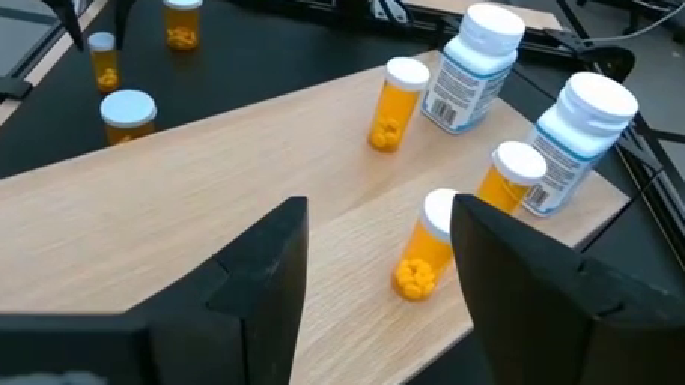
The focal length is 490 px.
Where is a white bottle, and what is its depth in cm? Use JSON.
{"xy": [477, 57], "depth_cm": 31.6}
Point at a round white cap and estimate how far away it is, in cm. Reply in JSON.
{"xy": [127, 107], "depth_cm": 42.7}
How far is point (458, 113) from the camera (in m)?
0.340
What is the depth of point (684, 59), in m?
2.839
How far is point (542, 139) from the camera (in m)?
0.282
